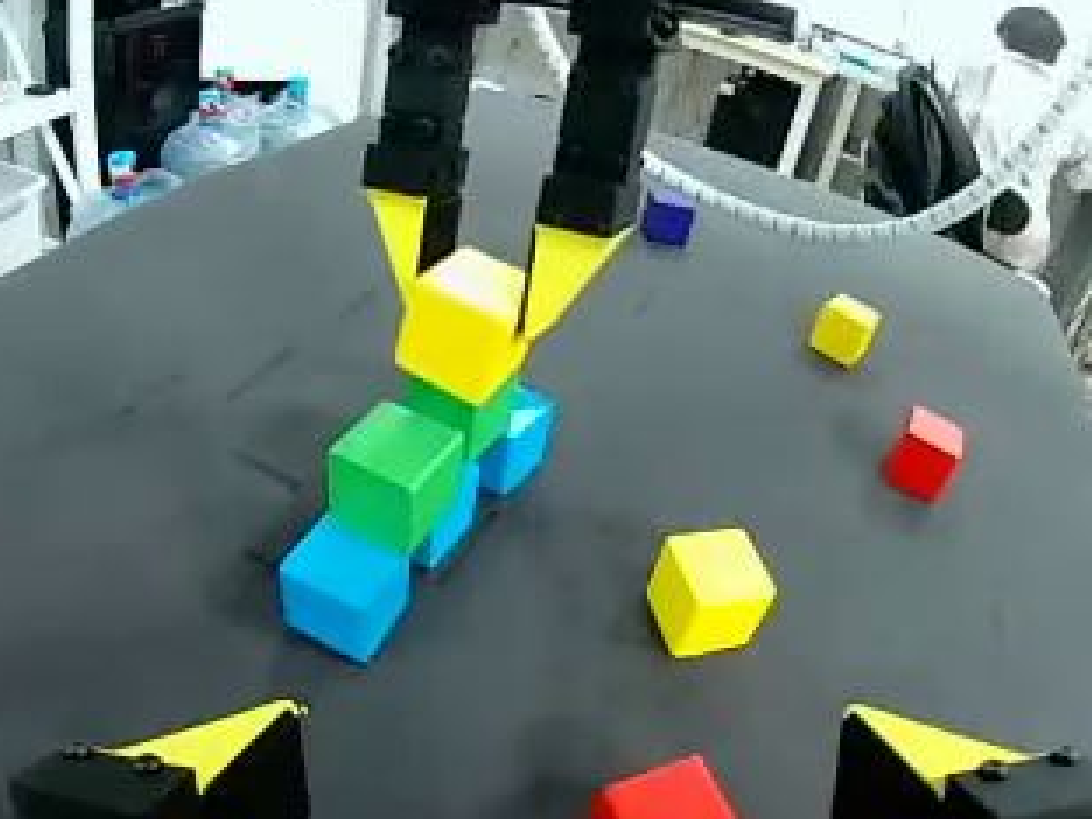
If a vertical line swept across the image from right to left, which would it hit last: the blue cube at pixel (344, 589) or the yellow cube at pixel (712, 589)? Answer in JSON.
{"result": "the blue cube"}
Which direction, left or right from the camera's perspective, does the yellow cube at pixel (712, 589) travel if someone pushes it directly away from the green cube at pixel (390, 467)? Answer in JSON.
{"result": "right"}
